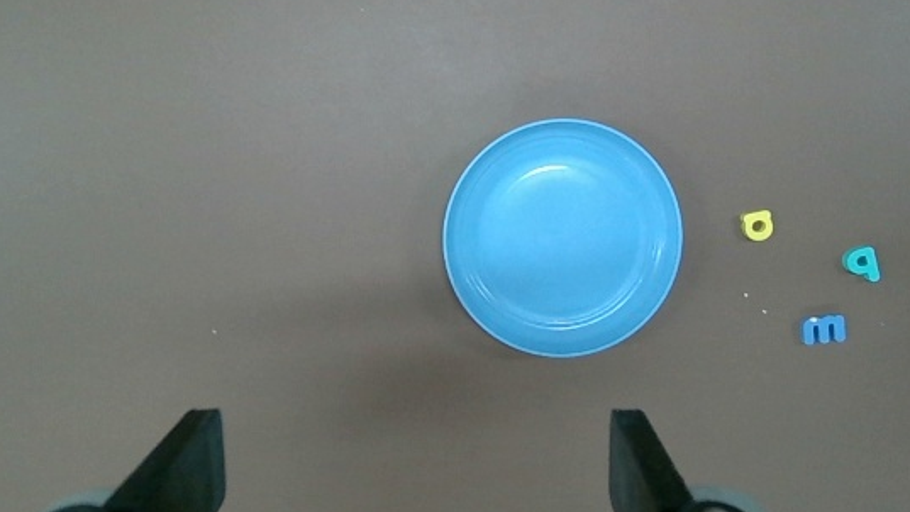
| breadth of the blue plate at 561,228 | 19.7 cm |
